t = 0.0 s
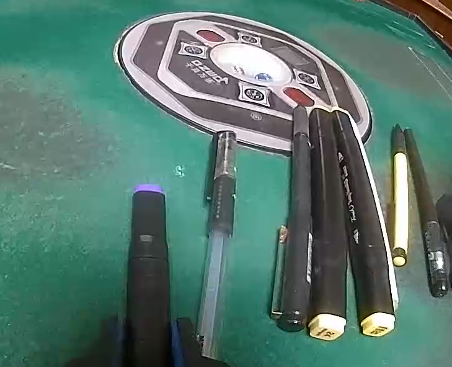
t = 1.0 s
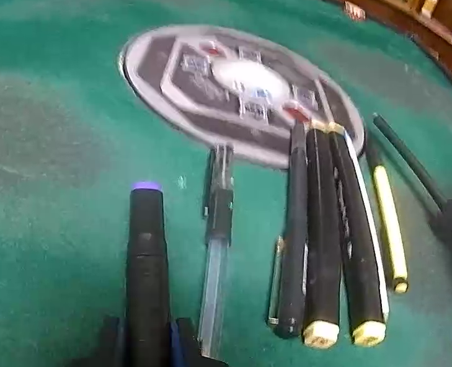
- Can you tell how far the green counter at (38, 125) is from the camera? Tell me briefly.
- Roughly 18.7 centimetres from the viewpoint.
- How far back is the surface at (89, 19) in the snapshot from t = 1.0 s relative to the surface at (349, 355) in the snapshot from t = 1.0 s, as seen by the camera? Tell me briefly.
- Around 15.3 centimetres, I think.
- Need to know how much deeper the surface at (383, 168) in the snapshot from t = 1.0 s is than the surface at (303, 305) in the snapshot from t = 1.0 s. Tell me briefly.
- About 10.2 centimetres.
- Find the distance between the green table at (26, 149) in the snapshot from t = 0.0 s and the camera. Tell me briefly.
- 16.6 centimetres from the camera.
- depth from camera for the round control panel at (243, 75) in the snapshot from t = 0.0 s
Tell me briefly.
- Around 26.3 centimetres.
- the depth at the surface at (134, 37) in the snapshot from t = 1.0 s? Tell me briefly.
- Around 29.2 centimetres.
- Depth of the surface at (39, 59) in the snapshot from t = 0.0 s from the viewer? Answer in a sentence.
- The camera is 22.3 centimetres from the surface at (39, 59) in the snapshot from t = 0.0 s.
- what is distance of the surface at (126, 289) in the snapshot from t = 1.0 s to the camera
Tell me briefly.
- Close to 12.8 centimetres.
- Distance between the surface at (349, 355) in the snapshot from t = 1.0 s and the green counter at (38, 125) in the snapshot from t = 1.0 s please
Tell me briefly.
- 19.3 centimetres or so.
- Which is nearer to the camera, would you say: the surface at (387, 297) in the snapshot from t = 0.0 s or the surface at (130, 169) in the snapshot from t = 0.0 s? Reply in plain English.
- The surface at (387, 297) in the snapshot from t = 0.0 s, I think.
